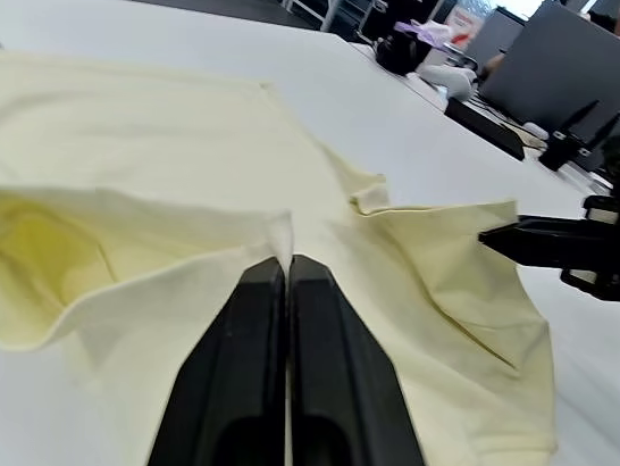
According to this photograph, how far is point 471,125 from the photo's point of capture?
2.470 feet

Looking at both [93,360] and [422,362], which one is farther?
[422,362]

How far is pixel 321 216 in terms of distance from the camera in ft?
0.94

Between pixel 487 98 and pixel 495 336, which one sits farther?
pixel 487 98

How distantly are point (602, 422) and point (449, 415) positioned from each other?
16.6cm

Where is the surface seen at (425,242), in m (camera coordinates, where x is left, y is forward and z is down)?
(-0.088, 0.261, 0.008)

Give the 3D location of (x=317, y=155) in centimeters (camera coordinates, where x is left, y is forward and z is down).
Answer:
(-0.8, 38.0, -8.4)

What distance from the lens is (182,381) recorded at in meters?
0.06

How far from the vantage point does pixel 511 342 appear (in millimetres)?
242

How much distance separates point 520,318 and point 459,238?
0.253ft

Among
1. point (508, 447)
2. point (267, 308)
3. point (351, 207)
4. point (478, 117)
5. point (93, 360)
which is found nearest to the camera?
point (267, 308)

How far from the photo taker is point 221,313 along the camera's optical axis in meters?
0.07

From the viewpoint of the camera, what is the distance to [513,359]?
238 millimetres

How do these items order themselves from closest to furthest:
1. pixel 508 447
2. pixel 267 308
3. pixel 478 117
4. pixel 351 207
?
pixel 267 308 < pixel 508 447 < pixel 351 207 < pixel 478 117

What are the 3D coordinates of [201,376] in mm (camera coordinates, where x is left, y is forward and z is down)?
(19, 59, 25)

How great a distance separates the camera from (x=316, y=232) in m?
0.27

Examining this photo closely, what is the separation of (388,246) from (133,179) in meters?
0.19

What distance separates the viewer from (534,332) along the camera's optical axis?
9.82 inches

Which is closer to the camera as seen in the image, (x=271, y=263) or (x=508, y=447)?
(x=271, y=263)

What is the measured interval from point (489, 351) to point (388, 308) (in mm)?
84

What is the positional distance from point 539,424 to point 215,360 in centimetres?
25.1

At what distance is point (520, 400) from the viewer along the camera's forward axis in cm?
22.1

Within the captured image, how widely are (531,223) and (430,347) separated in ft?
0.34
